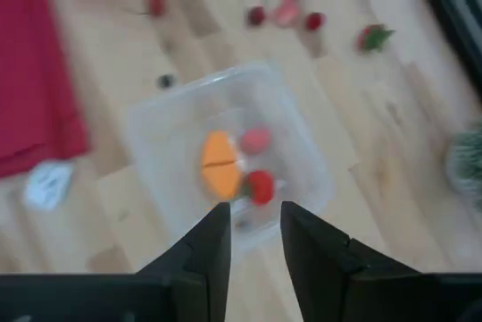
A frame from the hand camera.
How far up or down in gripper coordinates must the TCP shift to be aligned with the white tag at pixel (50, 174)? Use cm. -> Down by 6.6 cm.
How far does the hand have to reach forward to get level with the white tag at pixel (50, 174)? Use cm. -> 18.9 cm.
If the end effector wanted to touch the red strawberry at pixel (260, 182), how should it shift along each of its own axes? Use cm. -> Right by 2.4 cm, down by 7.9 cm and forward by 20.1 cm.
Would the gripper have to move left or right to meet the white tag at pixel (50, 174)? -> Left.
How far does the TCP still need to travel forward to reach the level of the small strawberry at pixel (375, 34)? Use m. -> 0.323 m.
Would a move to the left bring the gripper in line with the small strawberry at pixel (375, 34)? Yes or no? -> No.
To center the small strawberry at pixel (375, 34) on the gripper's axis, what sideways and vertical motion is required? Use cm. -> Right by 18.4 cm and up by 8.0 cm.
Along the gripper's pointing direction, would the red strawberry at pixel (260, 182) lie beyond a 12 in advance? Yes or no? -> No.
